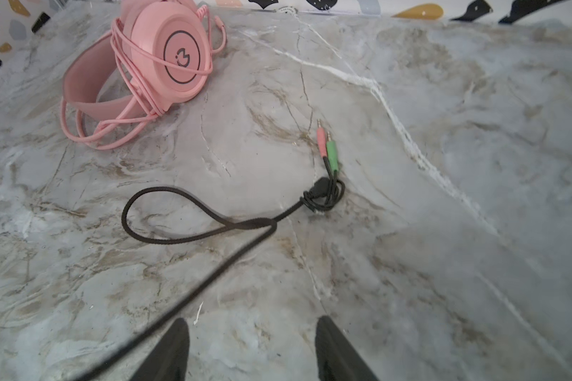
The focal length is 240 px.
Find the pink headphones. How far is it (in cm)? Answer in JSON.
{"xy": [159, 41], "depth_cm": 25.3}
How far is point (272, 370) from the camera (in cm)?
18.0
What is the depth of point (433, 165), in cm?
22.1
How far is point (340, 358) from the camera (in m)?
0.071
